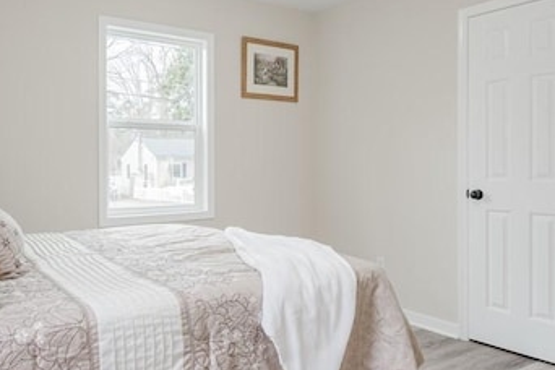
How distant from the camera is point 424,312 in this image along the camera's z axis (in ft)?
12.5

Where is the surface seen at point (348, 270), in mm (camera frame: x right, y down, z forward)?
(236, 295, 1775)

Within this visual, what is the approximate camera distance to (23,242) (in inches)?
84.0

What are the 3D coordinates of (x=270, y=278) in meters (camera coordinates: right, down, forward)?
(-0.03, 0.30, 1.62)

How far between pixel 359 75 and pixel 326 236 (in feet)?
4.63

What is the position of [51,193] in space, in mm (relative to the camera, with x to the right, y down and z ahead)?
(-1489, 60, 3152)

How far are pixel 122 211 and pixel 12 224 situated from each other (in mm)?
1576

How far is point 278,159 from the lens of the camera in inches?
172

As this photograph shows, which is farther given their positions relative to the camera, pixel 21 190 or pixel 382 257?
pixel 382 257

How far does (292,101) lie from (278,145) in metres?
0.42

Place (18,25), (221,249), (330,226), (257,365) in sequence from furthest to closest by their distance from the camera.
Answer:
(330,226)
(18,25)
(221,249)
(257,365)

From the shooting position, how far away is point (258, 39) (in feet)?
13.7

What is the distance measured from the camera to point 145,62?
3.67 meters

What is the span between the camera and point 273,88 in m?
4.30

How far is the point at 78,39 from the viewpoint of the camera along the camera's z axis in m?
3.25

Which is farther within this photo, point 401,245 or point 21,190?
point 401,245

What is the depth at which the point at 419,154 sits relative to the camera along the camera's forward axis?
3.78 m

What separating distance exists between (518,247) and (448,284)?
58 cm

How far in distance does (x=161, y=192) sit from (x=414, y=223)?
1.90 metres

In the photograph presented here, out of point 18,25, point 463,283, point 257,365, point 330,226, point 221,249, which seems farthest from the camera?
point 330,226

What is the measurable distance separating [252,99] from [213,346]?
9.80 feet

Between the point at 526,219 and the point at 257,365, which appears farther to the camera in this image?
the point at 526,219

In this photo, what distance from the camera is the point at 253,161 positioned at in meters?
4.20
